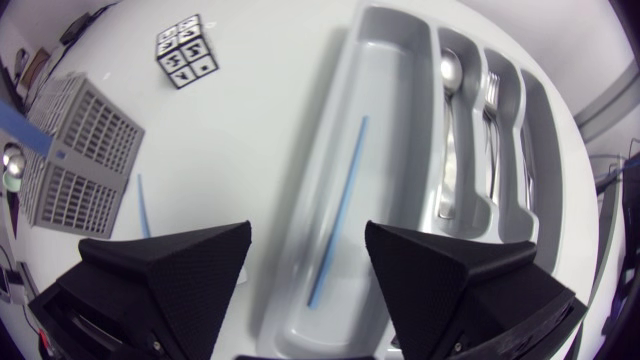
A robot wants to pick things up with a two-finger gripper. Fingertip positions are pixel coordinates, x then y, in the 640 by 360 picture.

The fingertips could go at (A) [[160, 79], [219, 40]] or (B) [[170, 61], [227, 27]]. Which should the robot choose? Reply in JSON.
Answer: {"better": "A", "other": "finger_hits_object"}

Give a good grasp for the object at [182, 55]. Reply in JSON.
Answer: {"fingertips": [[165, 78], [213, 29]]}

